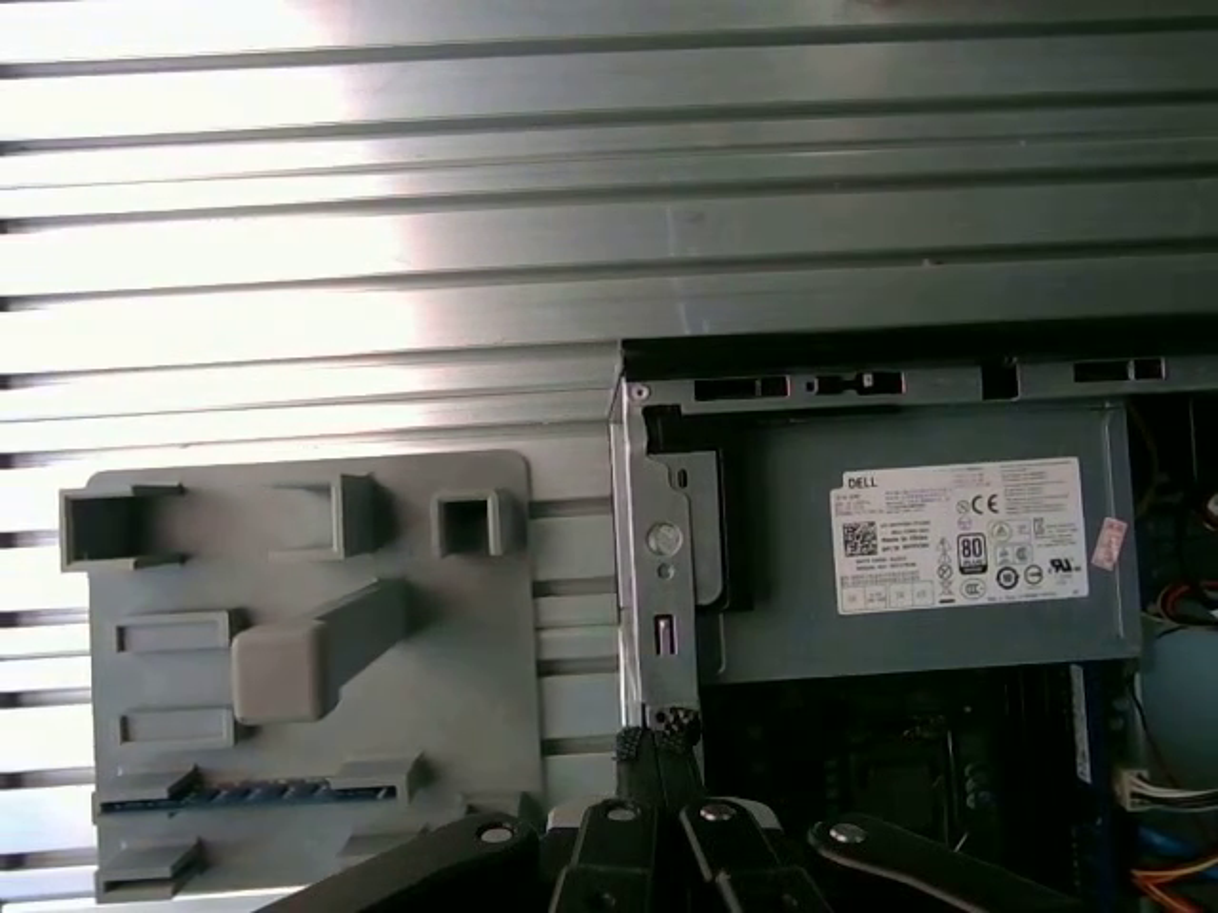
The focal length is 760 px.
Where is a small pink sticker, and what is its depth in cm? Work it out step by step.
Position in the image: (1110, 543)
Edges: (1102, 567), (1117, 520)
Size in pixels = sqrt((1117 - 1102)**2 + (567 - 520)**2) = 49 px
Physical size ~ 1.5 cm
Distance from the camera = focal length * physical size / size in pixels = 760 * 1.5 / 49 = 23.3 cm
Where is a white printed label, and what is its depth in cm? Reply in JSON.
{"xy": [969, 535], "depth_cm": 22.6}
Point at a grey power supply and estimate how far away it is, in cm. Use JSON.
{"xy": [895, 636], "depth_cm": 22.5}
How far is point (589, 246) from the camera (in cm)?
38.4
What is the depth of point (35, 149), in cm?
38.1
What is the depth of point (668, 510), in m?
0.211
